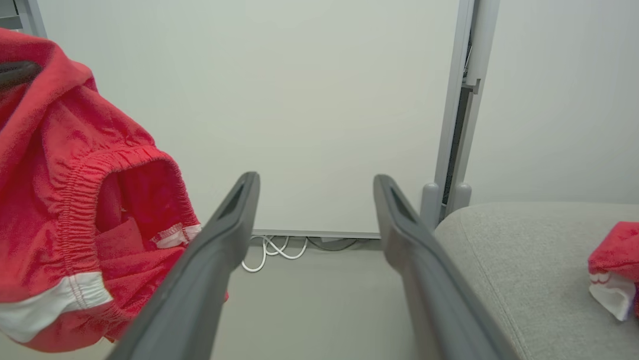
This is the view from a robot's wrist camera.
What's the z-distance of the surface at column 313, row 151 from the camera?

From the look of it, the surface at column 313, row 151 is 73.2 cm from the camera.

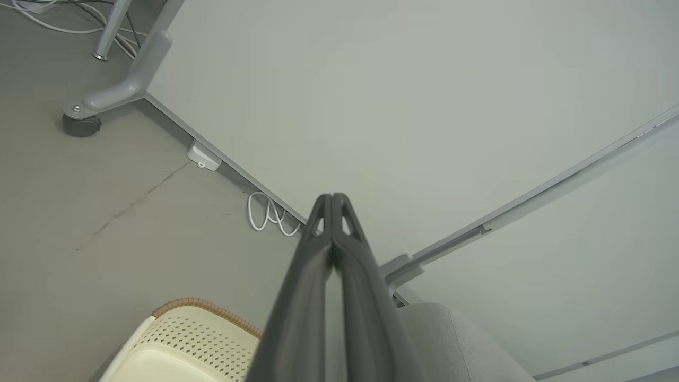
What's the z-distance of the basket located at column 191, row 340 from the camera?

From the look of it, the basket located at column 191, row 340 is 43.5 cm from the camera.

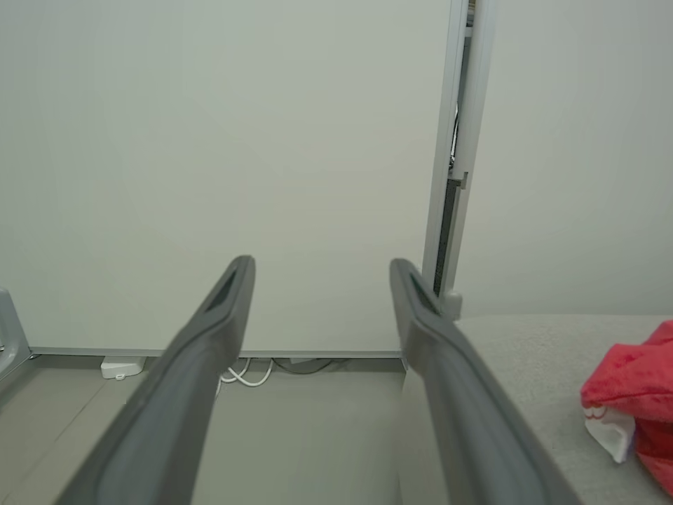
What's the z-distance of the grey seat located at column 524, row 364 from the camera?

From the look of it, the grey seat located at column 524, row 364 is 37.0 cm from the camera.

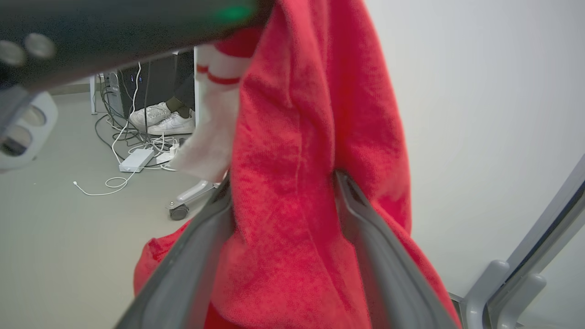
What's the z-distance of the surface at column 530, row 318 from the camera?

From the look of it, the surface at column 530, row 318 is 52.9 cm from the camera.

